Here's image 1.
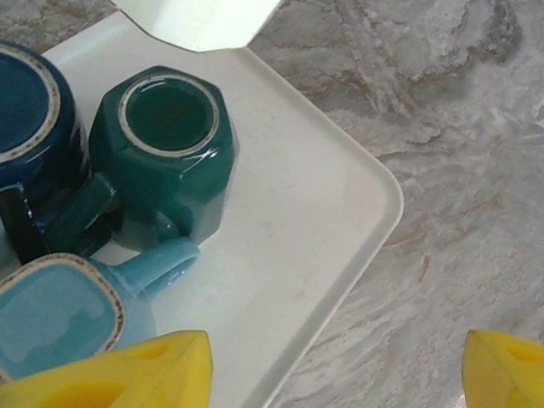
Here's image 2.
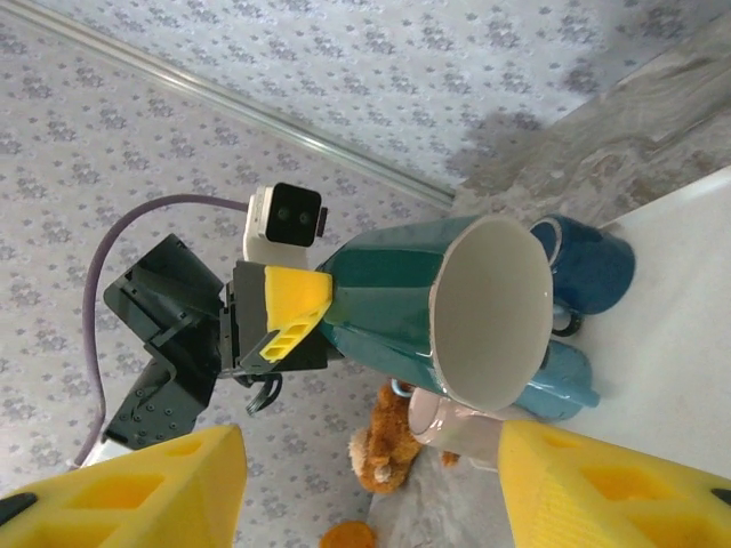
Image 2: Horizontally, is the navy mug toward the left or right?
Right.

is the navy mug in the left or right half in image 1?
Left.

